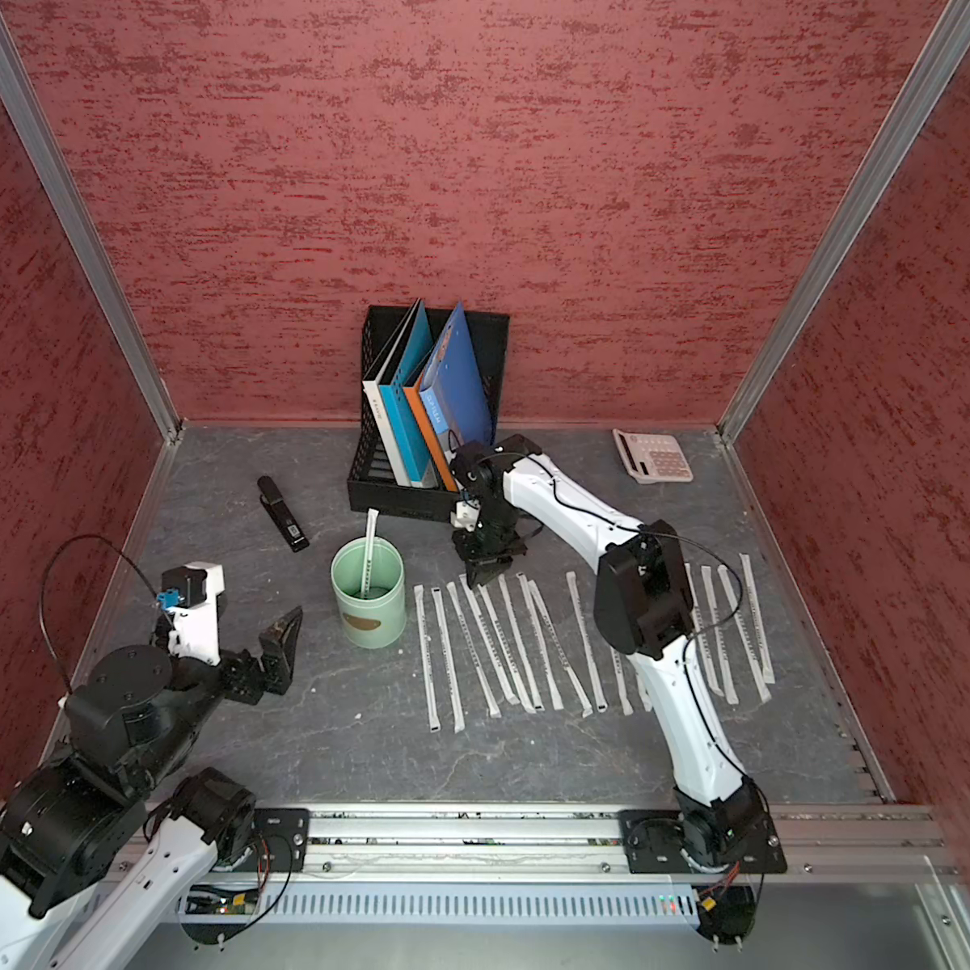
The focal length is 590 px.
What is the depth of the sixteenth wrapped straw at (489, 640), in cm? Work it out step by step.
True size ≈ 22.2 cm
Endpoints: (460, 576), (518, 703)
Apparent size = √((518 - 460)² + (703 - 576)²) = 140 px
Depth = focal length · true size / apparent size = 590 · 22.2 / 140 = 93.6 cm
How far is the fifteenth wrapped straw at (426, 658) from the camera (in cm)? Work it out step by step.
True size ≈ 23.7 cm
Endpoints: (416, 583), (437, 733)
Apparent size = √((437 - 416)² + (733 - 583)²) = 151 px
Depth = focal length · true size / apparent size = 590 · 23.7 / 151 = 92.6 cm
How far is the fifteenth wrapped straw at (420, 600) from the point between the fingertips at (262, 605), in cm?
37.6
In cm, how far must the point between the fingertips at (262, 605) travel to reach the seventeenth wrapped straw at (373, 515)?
24.9
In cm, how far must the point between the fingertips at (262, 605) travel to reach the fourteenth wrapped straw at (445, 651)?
36.9
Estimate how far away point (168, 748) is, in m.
0.489
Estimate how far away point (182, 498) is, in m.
1.122
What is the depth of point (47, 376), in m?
0.876
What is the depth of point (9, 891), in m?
0.416
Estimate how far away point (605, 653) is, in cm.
92.0
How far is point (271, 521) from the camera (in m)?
1.071
